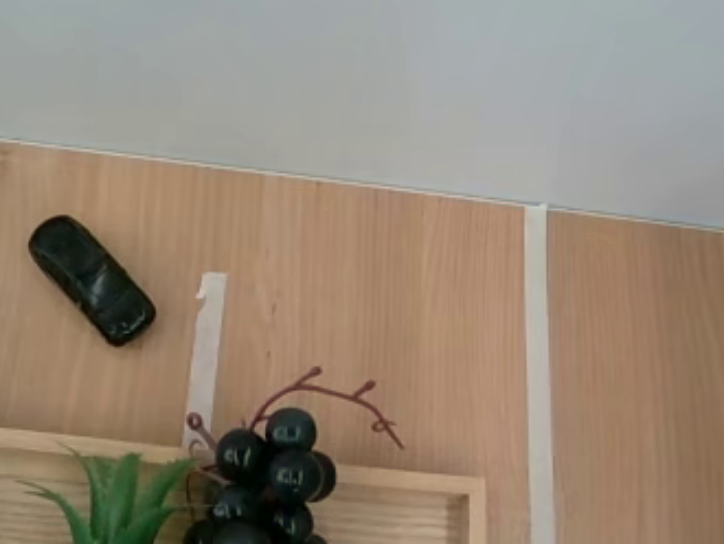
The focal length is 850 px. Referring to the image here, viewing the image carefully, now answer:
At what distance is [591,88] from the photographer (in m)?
0.376

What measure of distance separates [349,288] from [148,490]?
15.2 cm

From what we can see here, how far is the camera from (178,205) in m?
0.431

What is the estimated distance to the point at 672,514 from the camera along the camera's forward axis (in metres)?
0.406

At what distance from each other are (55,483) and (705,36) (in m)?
0.323

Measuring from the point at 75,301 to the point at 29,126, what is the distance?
9.6 centimetres

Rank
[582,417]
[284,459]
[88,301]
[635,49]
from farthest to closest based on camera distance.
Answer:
[582,417]
[88,301]
[635,49]
[284,459]

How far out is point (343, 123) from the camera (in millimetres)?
409

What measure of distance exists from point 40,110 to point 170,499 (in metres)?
0.194

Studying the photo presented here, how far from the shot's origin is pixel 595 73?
1.203 ft

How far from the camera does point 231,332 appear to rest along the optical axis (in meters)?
0.408

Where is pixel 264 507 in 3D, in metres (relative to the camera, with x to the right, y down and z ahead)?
(-0.038, 0.091, 0.319)

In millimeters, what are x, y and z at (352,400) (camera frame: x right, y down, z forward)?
(-5, 62, 404)

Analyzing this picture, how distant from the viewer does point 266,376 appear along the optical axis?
40.2 centimetres

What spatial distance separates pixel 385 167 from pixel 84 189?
0.495ft

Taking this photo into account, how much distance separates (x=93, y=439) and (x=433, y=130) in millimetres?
210

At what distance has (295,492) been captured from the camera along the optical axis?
0.310 m

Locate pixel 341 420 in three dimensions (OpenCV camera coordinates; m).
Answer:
(-0.010, 0.071, 0.400)

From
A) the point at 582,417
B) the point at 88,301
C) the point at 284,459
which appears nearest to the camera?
the point at 284,459

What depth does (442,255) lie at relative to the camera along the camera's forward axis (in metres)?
0.443

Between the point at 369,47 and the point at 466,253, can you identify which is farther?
the point at 466,253

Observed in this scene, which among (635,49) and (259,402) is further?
(259,402)

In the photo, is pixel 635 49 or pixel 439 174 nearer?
pixel 635 49
